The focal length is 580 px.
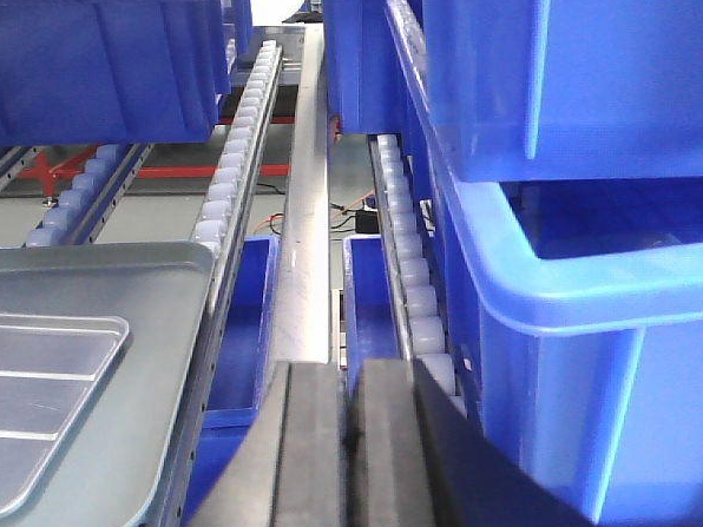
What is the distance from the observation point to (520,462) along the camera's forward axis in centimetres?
26.4

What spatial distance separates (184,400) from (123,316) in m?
0.096

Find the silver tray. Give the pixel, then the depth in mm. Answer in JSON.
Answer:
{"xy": [25, 392], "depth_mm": 356}

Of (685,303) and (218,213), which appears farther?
(218,213)

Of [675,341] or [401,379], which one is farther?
[675,341]

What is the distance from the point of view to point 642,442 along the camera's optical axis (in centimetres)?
23.1

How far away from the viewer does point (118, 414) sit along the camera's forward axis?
1.114 feet

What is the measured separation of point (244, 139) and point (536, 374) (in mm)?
543

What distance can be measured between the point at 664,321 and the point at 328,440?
0.133 meters

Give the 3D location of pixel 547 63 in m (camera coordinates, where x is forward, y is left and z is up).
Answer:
(0.202, -0.068, 0.070)

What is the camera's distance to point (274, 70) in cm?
95.8

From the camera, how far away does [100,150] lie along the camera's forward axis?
26.06 inches

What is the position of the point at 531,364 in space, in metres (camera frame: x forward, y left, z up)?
(0.210, -0.064, -0.036)

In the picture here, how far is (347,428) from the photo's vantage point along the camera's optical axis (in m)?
0.097

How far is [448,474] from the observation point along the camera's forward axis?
0.077 meters

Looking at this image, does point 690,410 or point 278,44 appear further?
point 278,44

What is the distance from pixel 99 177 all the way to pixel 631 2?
554 millimetres

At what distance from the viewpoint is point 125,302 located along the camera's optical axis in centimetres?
42.8
